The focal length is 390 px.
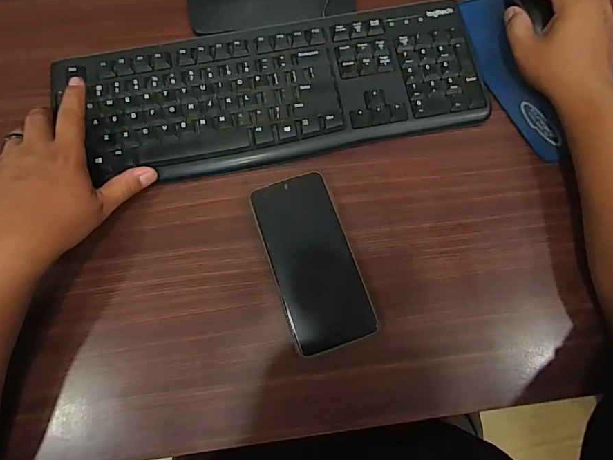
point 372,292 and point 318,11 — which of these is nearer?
point 372,292

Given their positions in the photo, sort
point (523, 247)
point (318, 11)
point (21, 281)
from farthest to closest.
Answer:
point (318, 11) → point (523, 247) → point (21, 281)

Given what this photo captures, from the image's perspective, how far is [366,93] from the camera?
397 millimetres

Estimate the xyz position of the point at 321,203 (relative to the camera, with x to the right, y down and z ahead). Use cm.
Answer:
(1.4, -2.5, 37.2)

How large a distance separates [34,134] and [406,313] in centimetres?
36.5

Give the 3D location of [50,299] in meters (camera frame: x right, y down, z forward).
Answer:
(-0.239, 0.064, 0.361)

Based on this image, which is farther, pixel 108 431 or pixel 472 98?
pixel 472 98

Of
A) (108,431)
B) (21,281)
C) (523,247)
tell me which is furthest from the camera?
(523,247)

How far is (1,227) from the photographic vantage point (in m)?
0.288

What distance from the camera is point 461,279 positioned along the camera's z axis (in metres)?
0.368

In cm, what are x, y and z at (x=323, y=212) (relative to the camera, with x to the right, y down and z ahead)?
(1.6, -1.7, 36.9)

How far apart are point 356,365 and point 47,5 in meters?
0.527

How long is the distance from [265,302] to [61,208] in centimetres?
18.6

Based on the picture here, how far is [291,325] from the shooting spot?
0.349 metres

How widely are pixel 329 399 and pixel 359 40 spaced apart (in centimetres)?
35.8

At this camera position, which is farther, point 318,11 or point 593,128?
point 318,11

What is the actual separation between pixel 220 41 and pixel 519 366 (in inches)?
16.93

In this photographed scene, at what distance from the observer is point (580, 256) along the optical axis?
37.2cm

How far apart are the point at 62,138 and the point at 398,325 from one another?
1.114ft

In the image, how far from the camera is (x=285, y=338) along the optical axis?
0.350 m

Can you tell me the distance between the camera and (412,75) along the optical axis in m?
0.403

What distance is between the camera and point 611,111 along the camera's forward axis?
345 millimetres

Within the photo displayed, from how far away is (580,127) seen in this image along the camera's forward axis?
36.2 cm
